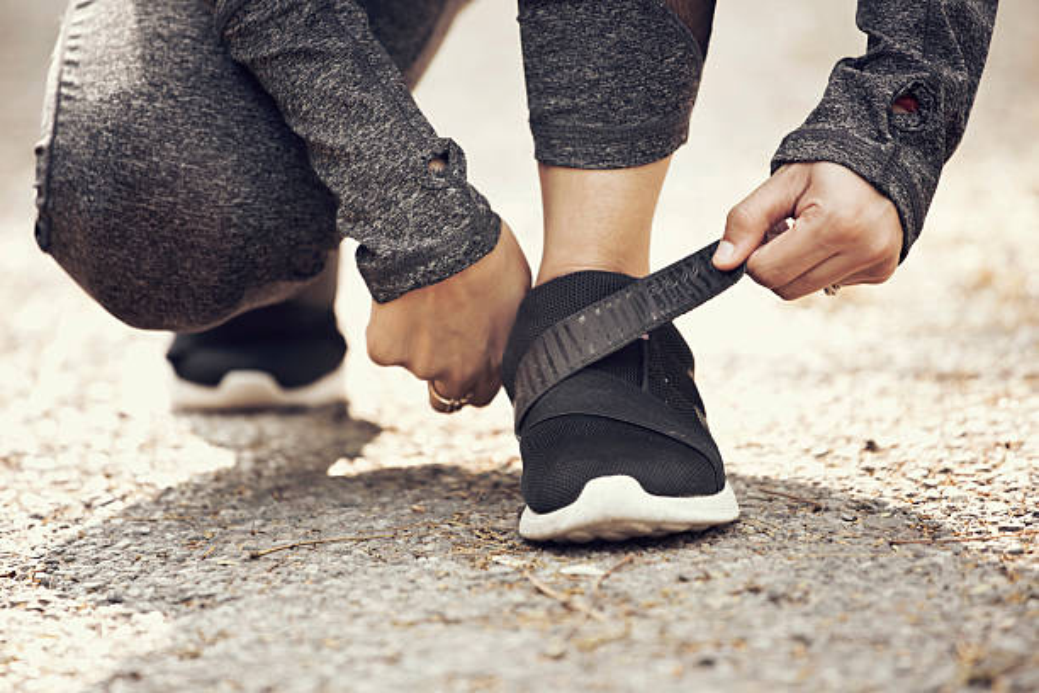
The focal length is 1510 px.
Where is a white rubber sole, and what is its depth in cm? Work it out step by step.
Pixel: (627, 513)
Opposite edges: (520, 522), (739, 507)
Apparent size = √((739 - 520)² + (522 - 507)²) = 220 px
True size ≈ 9.3 cm
Distance from the camera = focal length × true size / apparent size = 1510 × 9.3 / 220 = 63.8 cm
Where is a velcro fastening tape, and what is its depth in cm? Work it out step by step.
Pixel: (617, 323)
Opposite edges: (516, 383), (742, 265)
Apparent size = √((742 - 516)² + (383 - 265)²) = 255 px
True size ≈ 11.6 cm
Distance from the camera = focal length × true size / apparent size = 1510 × 11.6 / 255 = 68.7 cm
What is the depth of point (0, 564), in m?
0.687
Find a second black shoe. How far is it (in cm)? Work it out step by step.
Pixel: (260, 360)
Opposite edges: (174, 374), (345, 349)
Apparent size = √((345 - 174)² + (374 - 349)²) = 173 px
True size ≈ 11.1 cm
Distance from the camera = focal length × true size / apparent size = 1510 × 11.1 / 173 = 96.9 cm
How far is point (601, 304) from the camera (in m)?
0.690
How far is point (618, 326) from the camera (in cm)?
68.5
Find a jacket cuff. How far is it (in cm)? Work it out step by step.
Pixel: (873, 169)
Opposite edges: (791, 133), (931, 199)
Apparent size = √((931 - 791)² + (199 - 133)²) = 155 px
True size ≈ 6.8 cm
Distance from the camera = focal length × true size / apparent size = 1510 × 6.8 / 155 = 66.2 cm
